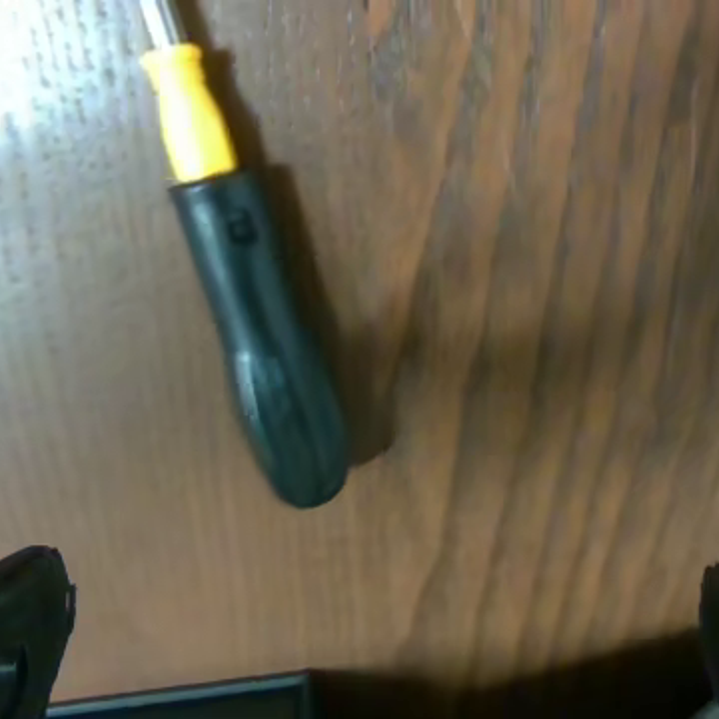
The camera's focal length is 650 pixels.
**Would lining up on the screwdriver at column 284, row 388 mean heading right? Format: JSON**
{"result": false}

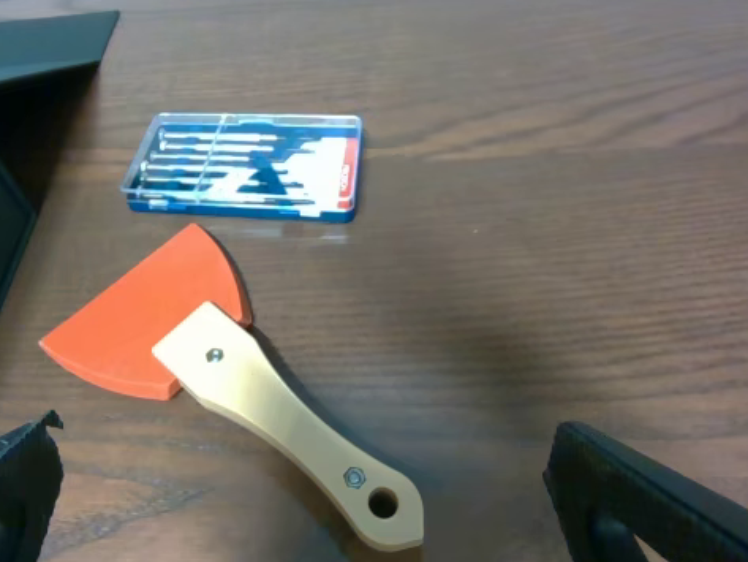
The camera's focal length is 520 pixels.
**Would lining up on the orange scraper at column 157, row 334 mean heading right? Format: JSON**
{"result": false}

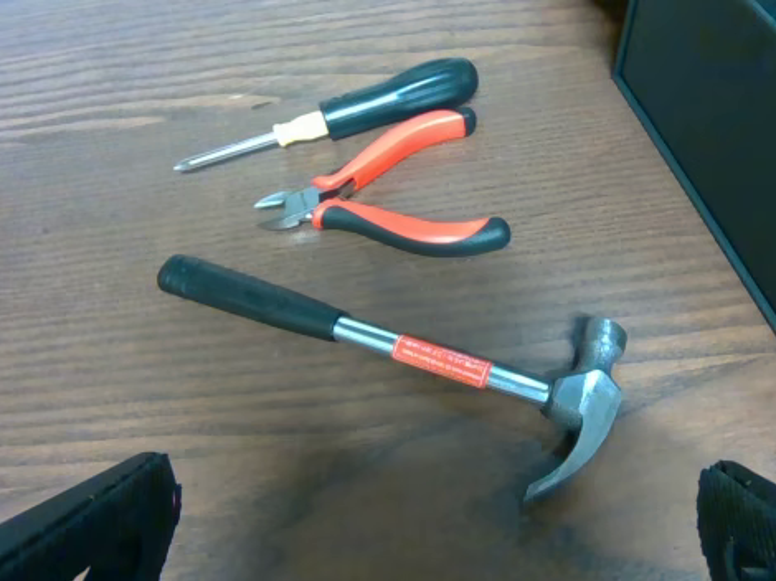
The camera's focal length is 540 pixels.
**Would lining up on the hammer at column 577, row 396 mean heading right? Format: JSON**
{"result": true}

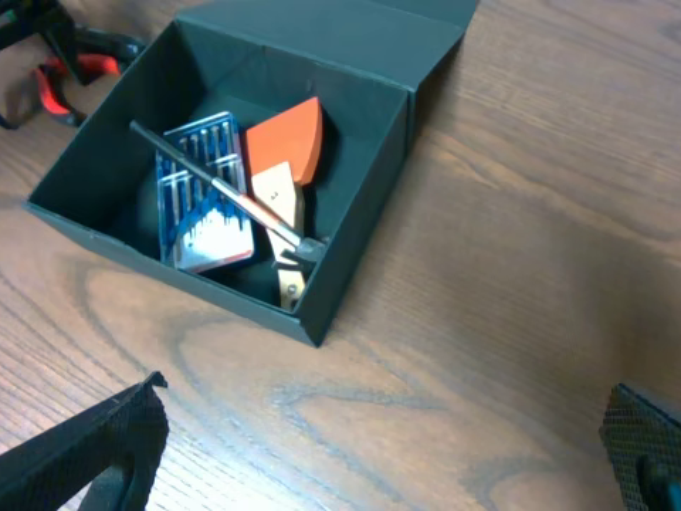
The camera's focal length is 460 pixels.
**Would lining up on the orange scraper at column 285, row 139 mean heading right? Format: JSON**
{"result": false}

